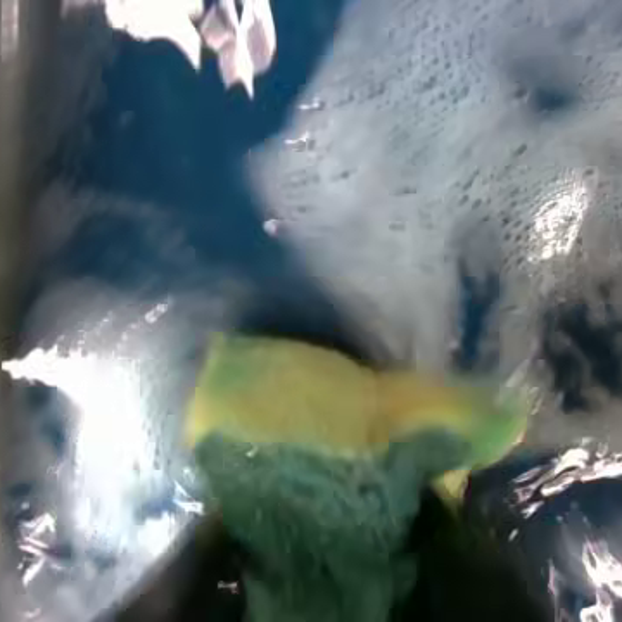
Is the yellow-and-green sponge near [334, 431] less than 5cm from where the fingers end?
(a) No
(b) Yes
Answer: b
